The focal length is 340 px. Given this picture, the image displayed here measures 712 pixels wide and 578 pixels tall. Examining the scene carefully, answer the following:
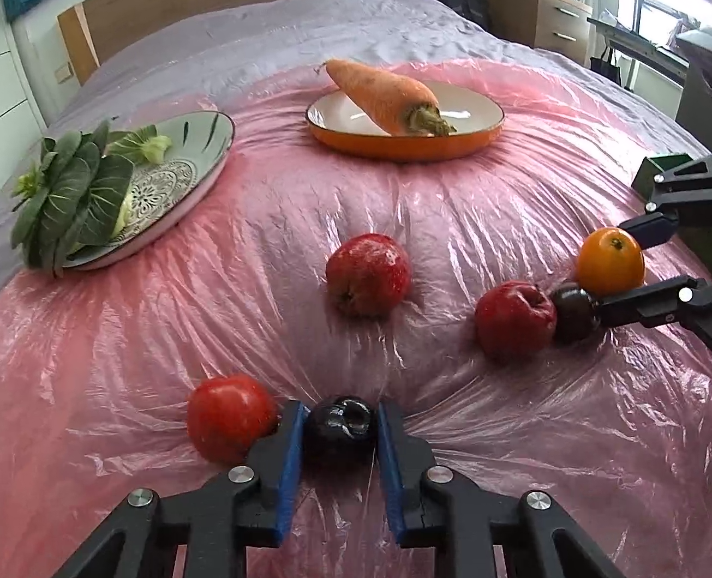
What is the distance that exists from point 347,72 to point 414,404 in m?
0.297

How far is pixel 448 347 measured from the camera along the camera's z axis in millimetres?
128

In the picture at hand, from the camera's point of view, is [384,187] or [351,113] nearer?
[384,187]

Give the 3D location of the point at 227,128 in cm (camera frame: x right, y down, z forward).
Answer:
(-10.2, -13.5, 23.9)

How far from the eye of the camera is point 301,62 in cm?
41.8

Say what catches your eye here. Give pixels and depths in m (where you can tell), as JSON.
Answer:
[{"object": "patterned plate", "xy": [183, 175], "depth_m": 0.246}, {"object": "orange bowl", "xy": [472, 131]}, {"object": "pink sheet", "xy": [172, 311], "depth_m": 0.137}, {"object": "dark plum", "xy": [342, 429], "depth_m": 0.102}, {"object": "carrot", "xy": [385, 98], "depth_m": 0.220}, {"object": "red tomato", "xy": [229, 417], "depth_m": 0.092}]

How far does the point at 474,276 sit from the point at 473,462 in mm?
82

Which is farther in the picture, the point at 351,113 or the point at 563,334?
the point at 351,113

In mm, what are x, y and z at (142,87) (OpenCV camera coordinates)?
(-438, -447, 509)

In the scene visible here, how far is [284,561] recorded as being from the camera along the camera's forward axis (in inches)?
2.97

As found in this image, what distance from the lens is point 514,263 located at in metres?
0.152

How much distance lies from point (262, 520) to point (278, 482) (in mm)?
11

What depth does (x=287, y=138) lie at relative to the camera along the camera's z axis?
25.7cm

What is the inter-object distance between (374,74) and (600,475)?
300mm

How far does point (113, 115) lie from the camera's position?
397mm

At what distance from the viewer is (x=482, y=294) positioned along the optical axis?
0.462 ft

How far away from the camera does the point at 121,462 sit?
3.47 inches

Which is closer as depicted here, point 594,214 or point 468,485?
point 468,485
